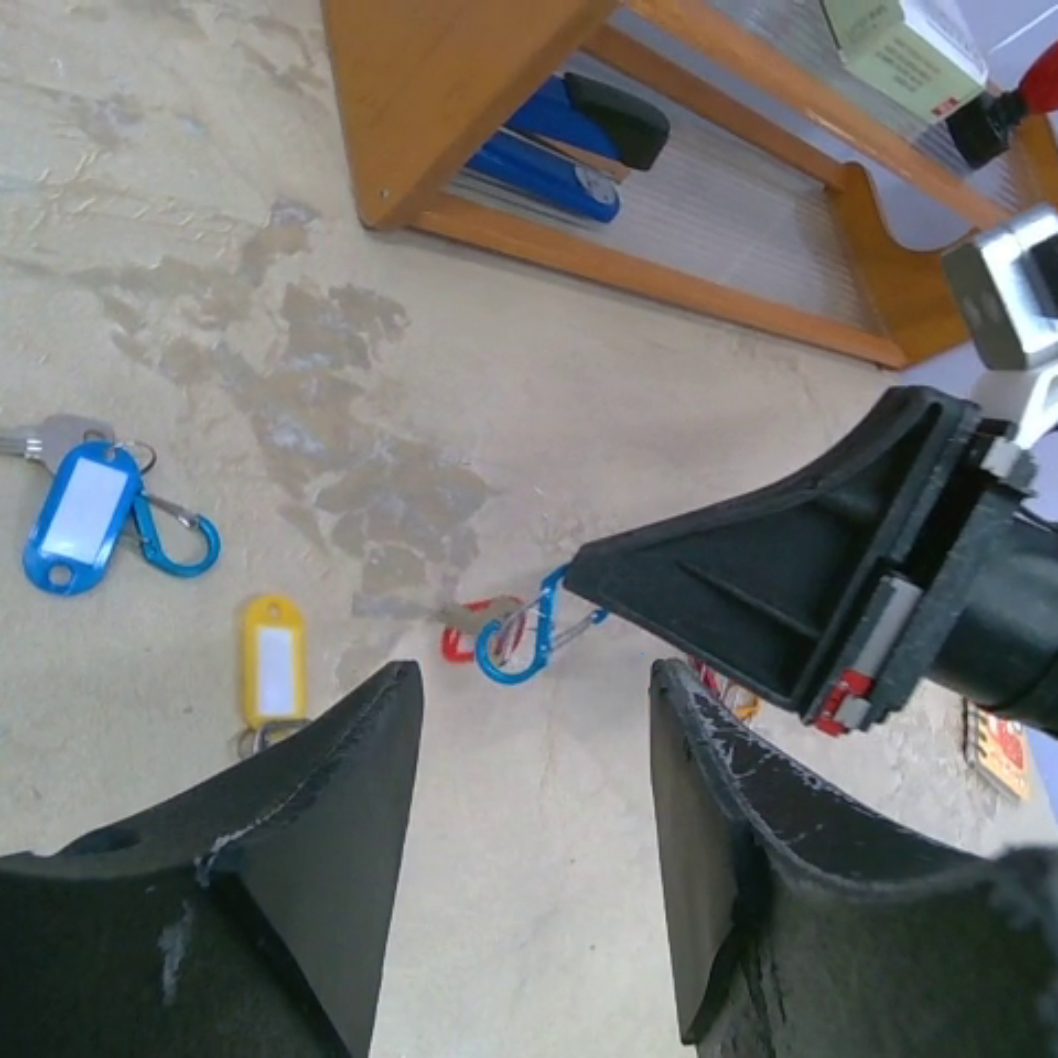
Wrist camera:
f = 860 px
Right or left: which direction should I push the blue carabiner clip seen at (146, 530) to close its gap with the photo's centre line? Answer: right
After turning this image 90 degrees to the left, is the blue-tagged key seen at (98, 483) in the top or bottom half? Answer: bottom
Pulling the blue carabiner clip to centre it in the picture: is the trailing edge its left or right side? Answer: left
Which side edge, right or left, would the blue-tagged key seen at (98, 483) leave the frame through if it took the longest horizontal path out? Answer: right
